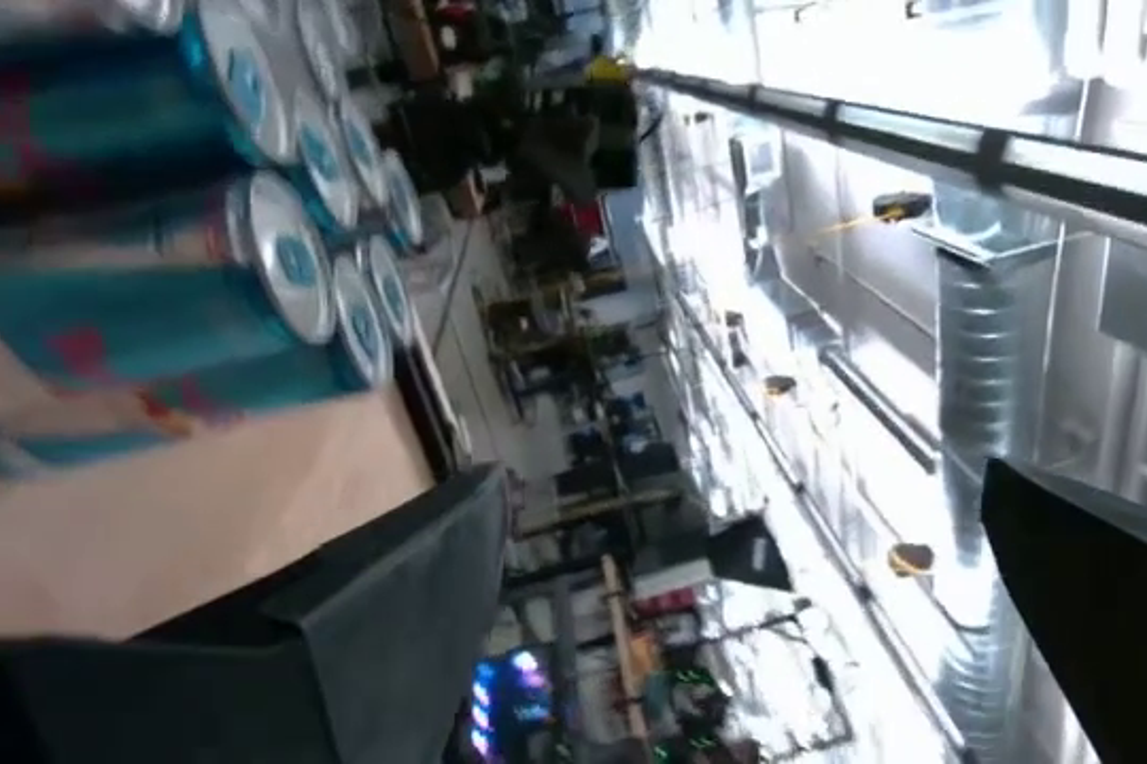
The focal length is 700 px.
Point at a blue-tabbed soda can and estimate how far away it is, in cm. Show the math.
Location: (374, 257)
Edges: (369, 241), (413, 342)
Span in pixels = sqrt((413 - 369)^2 + (342 - 241)^2) = 110 px
True span ≈ 4.8 cm
Distance from the camera = focal length * true span / span in pixels = 700 * 4.8 / 110 = 30.5 cm
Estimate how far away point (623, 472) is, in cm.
441.7
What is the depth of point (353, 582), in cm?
6.8
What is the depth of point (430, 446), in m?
0.788
